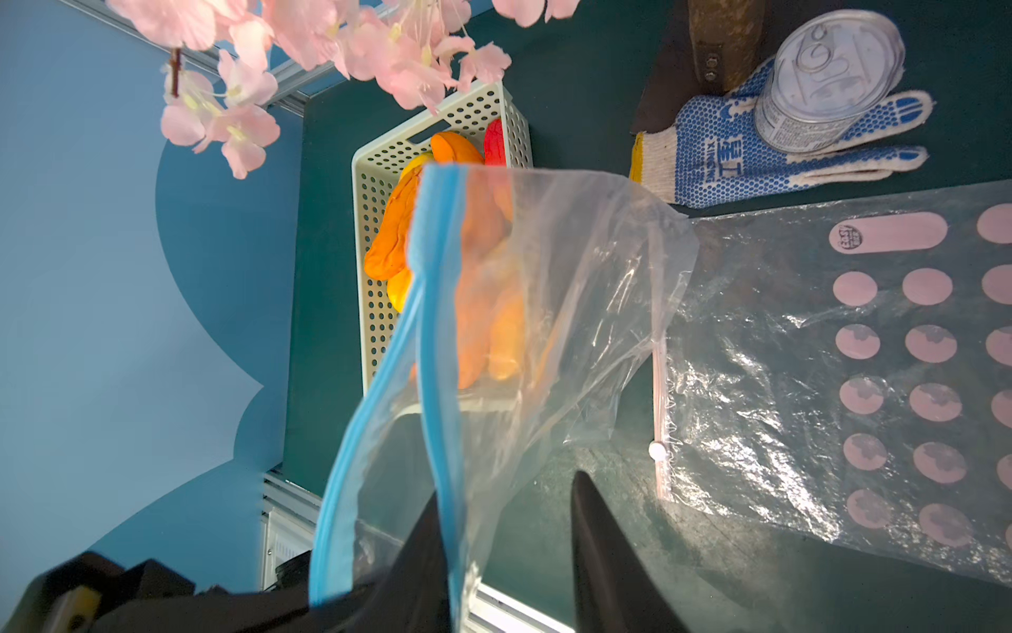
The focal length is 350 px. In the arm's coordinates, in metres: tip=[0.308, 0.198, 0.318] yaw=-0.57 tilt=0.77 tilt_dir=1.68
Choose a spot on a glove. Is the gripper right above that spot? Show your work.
Glove: at (712, 164)
Spot straight below the gripper: (666, 382)
Gap right in the image: about 0.049 m
Gap up in the image: about 0.193 m
Image right, in the arm's axes = (cos(yaw), sin(yaw)) = (cos(-0.57), sin(-0.57)) = (0.842, -0.540)
Image up, in the arm's axes = (-sin(yaw), cos(yaw)) = (0.540, 0.842)
Move = gap right * image right + gap up * image up = 0.049 * (0.842, -0.540) + 0.193 * (0.540, 0.842) = (0.145, 0.136) m
Target = tip + move = (0.308, 0.198) + (0.145, 0.136) = (0.453, 0.334) m
Length of the move = sqrt(0.145^2 + 0.136^2) = 0.199 m
Lined up (within 0.02 m)? 0.199 >= 0.02, so no
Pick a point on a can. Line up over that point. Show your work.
Can: at (826, 72)
Spot straight below the gripper: (666, 382)
Gap right in the image: about 0.123 m
Gap up in the image: about 0.218 m
Image right, in the arm's axes = (cos(yaw), sin(yaw)) = (cos(-0.57), sin(-0.57)) = (0.842, -0.540)
Image up, in the arm's axes = (-sin(yaw), cos(yaw)) = (0.540, 0.842)
Move = gap right * image right + gap up * image up = 0.123 * (0.842, -0.540) + 0.218 * (0.540, 0.842) = (0.221, 0.117) m
Target = tip + move = (0.308, 0.198) + (0.221, 0.117) = (0.529, 0.315) m
Length of the move = sqrt(0.221^2 + 0.117^2) = 0.250 m
Lined up to begin with (within 0.02 m)? 0.250 >= 0.02, so no
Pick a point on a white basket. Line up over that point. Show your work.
White basket: at (377, 329)
Spot straight below the gripper: (666, 382)
Gap right in the image: about -0.348 m
Gap up in the image: about 0.048 m
Image right, in the arm's axes = (cos(yaw), sin(yaw)) = (cos(-0.57), sin(-0.57)) = (0.842, -0.540)
Image up, in the arm's axes = (-sin(yaw), cos(yaw)) = (0.540, 0.842)
Move = gap right * image right + gap up * image up = -0.348 * (0.842, -0.540) + 0.048 * (0.540, 0.842) = (-0.267, 0.228) m
Target = tip + move = (0.308, 0.198) + (-0.267, 0.228) = (0.041, 0.426) m
Length of the move = sqrt((-0.267)^2 + 0.228^2) = 0.351 m
Lined up to begin with (within 0.02 m)? 0.351 >= 0.02, so no
